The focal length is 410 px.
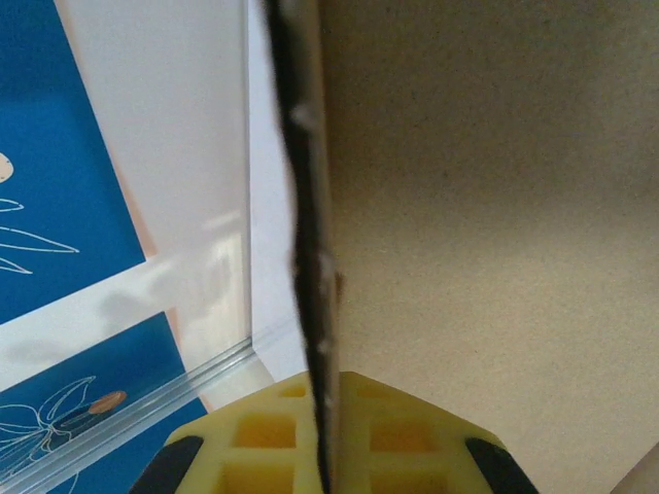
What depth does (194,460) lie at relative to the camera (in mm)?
57

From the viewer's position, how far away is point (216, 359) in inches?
32.50

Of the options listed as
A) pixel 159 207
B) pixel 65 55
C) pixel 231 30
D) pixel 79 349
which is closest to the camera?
pixel 65 55

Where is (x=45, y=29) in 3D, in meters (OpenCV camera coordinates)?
(-0.195, -0.150, 0.277)

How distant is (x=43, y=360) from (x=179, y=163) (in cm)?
32.0

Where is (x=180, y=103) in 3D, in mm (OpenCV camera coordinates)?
(-139, -136, 381)

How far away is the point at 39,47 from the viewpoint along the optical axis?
282 millimetres

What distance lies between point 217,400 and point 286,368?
21.9cm

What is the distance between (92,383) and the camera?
2.009ft

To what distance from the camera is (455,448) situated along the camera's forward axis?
0.198 feet

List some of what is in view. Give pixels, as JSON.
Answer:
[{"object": "cardboard panel", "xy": [309, 206]}]

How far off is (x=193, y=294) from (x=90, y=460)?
378mm

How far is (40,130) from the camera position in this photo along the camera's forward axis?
12.60 inches

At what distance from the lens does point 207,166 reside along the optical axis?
45.6 cm

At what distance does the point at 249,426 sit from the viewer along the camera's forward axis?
7.0 centimetres

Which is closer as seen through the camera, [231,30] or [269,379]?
[231,30]

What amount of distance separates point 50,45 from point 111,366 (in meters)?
0.481

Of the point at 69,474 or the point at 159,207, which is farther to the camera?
the point at 69,474
